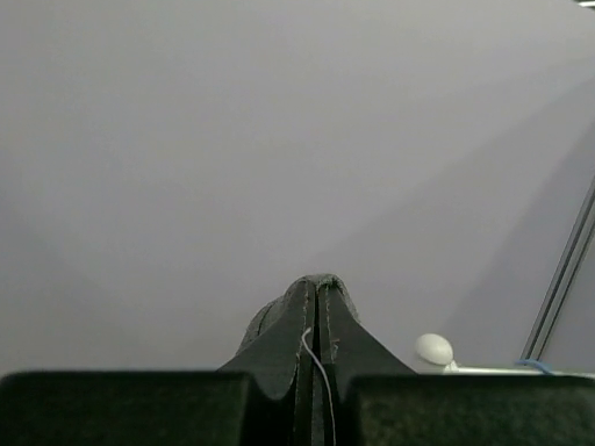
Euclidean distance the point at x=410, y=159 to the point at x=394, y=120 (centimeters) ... 6.9
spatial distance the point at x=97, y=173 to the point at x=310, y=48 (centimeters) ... 28.3
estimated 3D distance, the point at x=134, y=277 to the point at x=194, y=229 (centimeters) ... 9.2
